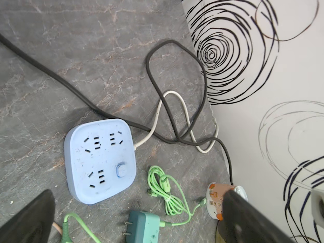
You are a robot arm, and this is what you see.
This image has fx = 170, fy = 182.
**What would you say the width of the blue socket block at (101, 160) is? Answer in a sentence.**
My estimate is 10.1 cm.

